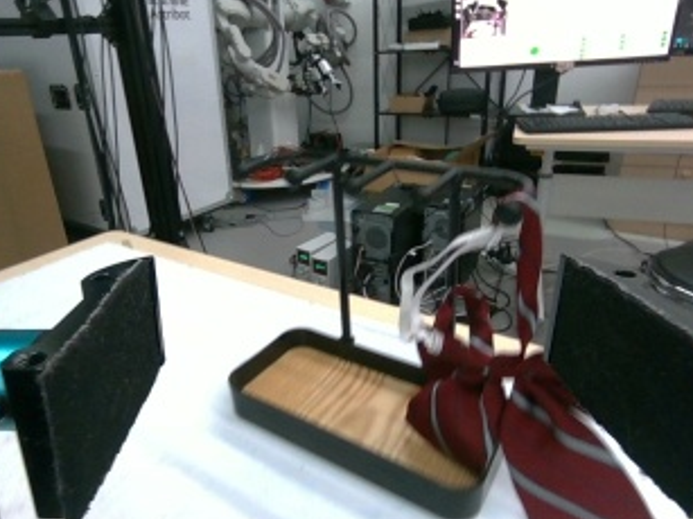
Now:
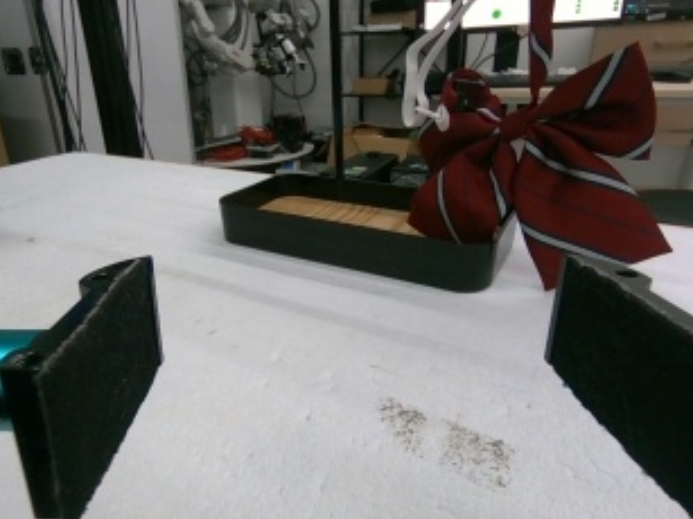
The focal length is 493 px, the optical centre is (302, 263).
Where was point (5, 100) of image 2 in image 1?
[53, 133]
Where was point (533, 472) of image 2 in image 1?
out of view
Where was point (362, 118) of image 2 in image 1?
[399, 136]
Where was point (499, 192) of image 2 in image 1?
[487, 428]
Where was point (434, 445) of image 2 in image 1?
out of view
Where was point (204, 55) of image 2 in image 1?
[241, 77]
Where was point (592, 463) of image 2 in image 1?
out of view
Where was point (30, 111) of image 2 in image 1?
[75, 144]
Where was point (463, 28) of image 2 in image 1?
[501, 65]
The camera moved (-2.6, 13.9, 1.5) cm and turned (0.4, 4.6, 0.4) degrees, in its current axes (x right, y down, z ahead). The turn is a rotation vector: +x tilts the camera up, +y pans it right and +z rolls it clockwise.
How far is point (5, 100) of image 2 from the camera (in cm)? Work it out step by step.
In image 1: (53, 133)
Lens distortion: small
Without the rotation = (53, 133) rotated by (-0.4, -4.6, -0.4) degrees = (1, 133)
Shift in y = 133 - 100 = 33 px
Pixels from centre = 133 - 263 = -130 px
Depth = (focal length · move down - pixels from centre · move ahead) / shift = (493 · 13.9 - (-130) · 1.5) / 33 = (6852.7 - (-195)) / 33 = 7047.7 / 33 = 213.6 cm
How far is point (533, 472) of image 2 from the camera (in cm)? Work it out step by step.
In image 1: out of view, so can't triangulate
Depth by eye ≈ 16.4 cm
